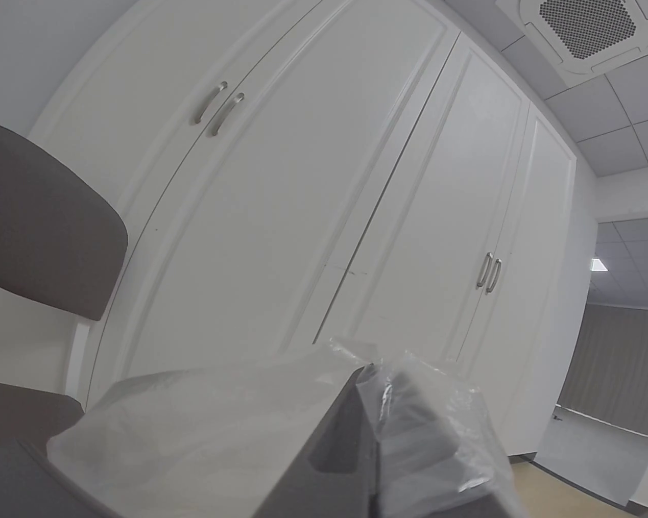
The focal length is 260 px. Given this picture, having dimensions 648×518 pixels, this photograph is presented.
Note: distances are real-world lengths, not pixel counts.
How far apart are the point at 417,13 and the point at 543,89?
1844 mm

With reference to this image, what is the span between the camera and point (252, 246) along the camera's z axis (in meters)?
0.522

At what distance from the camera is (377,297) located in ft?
1.921

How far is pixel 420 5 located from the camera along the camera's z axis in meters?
0.600

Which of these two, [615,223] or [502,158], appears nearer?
[502,158]

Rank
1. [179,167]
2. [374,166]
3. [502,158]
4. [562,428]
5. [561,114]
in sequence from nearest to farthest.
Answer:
[179,167], [374,166], [502,158], [561,114], [562,428]

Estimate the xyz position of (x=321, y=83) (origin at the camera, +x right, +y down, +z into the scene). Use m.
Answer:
(-0.020, -0.404, 0.541)

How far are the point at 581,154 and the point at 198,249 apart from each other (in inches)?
123.15

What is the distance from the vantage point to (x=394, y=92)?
58.5 centimetres

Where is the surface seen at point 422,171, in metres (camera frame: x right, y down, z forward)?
(0.241, -0.218, 0.605)

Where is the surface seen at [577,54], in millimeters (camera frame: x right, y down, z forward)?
(1703, -1431, 962)

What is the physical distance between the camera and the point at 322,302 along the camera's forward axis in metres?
0.557

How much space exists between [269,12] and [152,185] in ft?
1.638

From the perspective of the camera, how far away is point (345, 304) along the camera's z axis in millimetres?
569

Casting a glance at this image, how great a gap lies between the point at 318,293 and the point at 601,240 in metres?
4.451

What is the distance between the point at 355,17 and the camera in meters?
0.553

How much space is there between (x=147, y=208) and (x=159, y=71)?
299mm

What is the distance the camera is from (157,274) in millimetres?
481

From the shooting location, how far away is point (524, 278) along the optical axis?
27.80 inches

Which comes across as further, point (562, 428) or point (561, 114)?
point (562, 428)

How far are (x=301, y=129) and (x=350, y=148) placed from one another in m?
0.116

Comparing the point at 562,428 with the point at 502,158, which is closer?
the point at 502,158

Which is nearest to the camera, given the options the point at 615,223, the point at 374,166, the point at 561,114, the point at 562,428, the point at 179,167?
the point at 179,167
